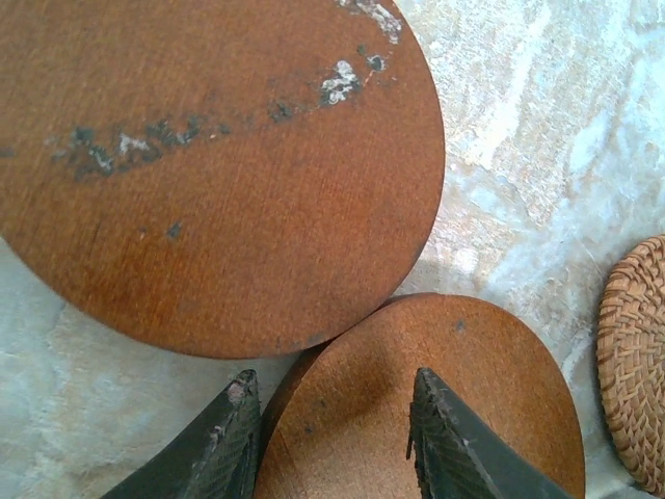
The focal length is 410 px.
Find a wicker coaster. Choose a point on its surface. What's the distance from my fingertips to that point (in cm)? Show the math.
Where the fingertips would meet: pixel (337, 391), depth ≈ 9.6 cm
Wicker coaster: pixel (631, 327), depth ≈ 15.3 cm
Ahead = object depth - fingertip depth = 15.3 - 9.6 = 5.7 cm
Right of the fingertips ≈ 11.3 cm
Down from the fingertips ≈ -0.4 cm
Straight-line distance = √(ahead² + right² + down²) = √(5.7² + 11.3² + (-0.4)²) = 12.7 cm
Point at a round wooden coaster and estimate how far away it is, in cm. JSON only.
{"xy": [222, 166], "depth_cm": 8.8}
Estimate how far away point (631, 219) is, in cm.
17.0
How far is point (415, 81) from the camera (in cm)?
11.3
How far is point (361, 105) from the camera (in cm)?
10.4
